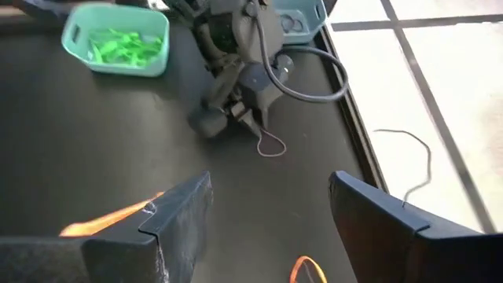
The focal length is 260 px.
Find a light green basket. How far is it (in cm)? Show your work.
Pixel: (95, 16)
Edges: (63, 32), (168, 46)
Apparent span = √((168 − 63)² + (46 − 32)²) = 106 px
Physical span ≈ 16.5 cm
Depth = focal length × physical span ÷ apparent span = 260 × 16.5 ÷ 106 = 40.5 cm
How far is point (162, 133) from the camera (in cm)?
43.9
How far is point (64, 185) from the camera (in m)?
0.393
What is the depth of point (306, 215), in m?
0.425
